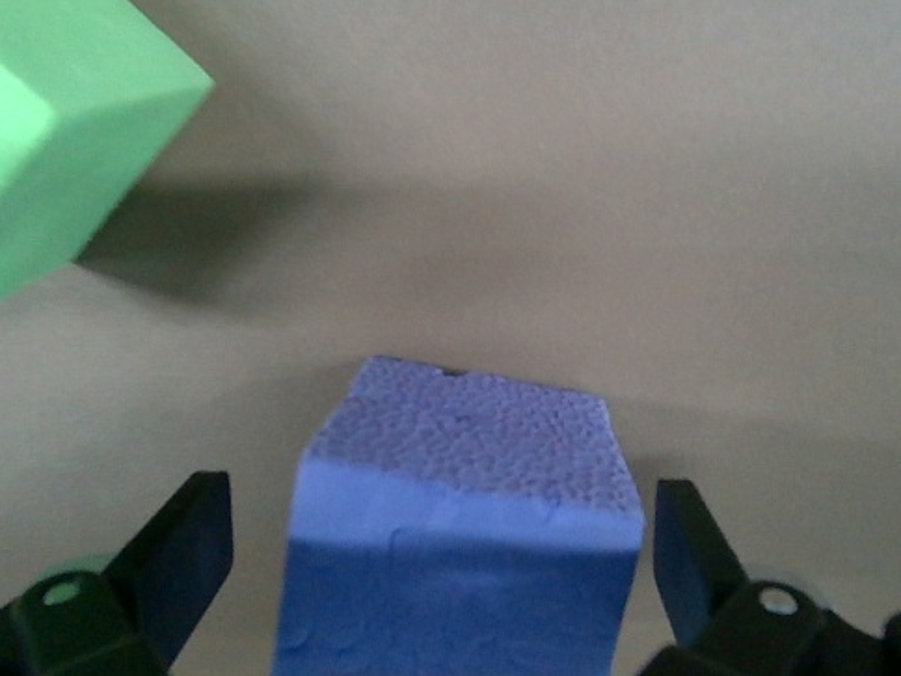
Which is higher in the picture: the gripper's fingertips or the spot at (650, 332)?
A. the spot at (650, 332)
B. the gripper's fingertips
A. the spot at (650, 332)
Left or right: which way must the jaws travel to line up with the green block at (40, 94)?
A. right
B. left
B. left
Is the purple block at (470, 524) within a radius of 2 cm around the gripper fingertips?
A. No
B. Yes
A. No
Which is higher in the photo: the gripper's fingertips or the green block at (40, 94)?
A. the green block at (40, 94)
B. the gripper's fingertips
A. the green block at (40, 94)
